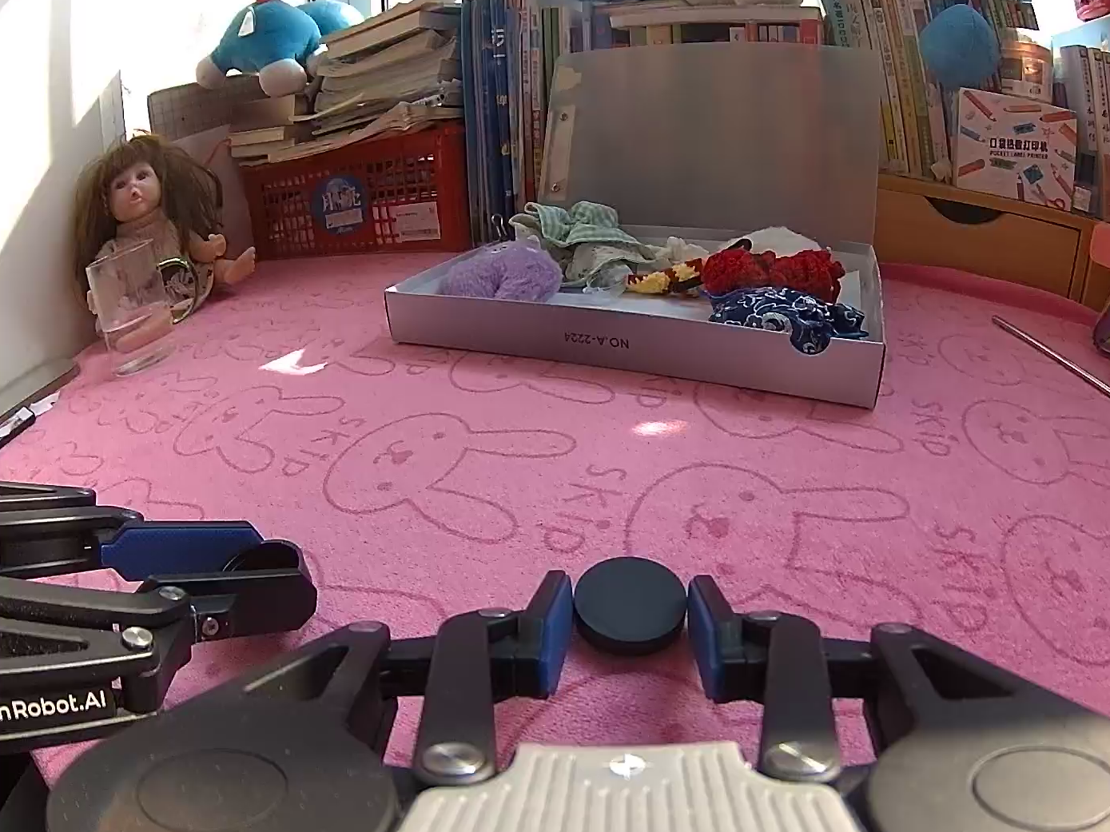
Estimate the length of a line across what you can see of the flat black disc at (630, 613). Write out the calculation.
Real size: about 2.7 cm
Endpoints: (630, 556), (630, 656)
Size in pixels = 656 - 556 = 100 px
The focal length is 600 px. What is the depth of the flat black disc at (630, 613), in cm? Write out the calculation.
Depth = focal length * real size / size in pixels = 600 * 2.7 / 100 = 16.2 cm
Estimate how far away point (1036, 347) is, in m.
0.356
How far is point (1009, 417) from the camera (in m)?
0.274
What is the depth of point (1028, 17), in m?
0.364
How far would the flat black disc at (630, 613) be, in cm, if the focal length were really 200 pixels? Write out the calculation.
Depth = focal length * real size / size in pixels = 200 * 2.7 / 100 = 5.4 cm
